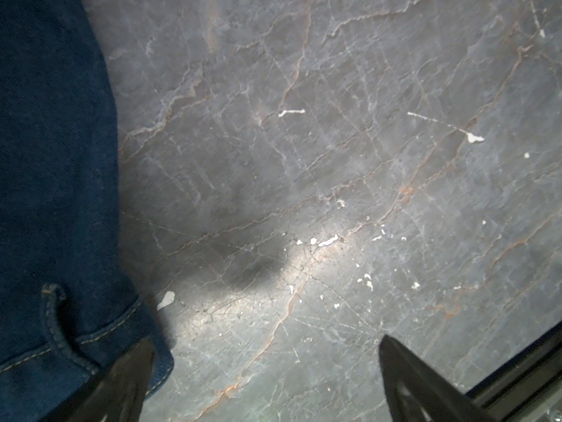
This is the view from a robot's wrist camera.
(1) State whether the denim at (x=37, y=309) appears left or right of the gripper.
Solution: In the photo, the denim at (x=37, y=309) is found to the left of the gripper.
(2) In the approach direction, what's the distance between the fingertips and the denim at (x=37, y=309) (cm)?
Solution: Counting only the direction the gripper points, the denim at (x=37, y=309) is ahead of the jaw tips by 1.2 centimetres.
